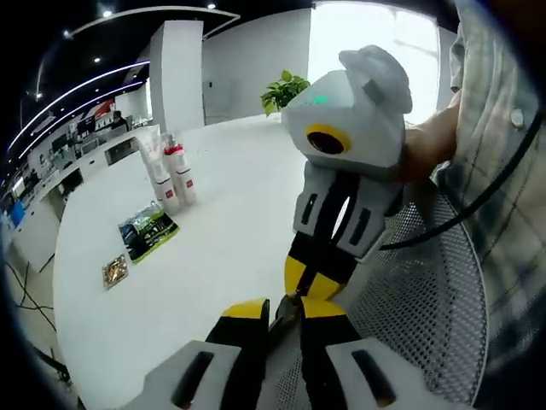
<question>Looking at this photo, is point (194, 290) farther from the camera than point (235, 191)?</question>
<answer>no</answer>
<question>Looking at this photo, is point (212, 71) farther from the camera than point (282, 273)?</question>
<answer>yes</answer>
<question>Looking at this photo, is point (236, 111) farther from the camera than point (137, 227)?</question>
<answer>yes</answer>
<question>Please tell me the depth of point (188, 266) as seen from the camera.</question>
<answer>243 mm</answer>
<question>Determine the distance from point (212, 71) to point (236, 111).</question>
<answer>1111 mm</answer>
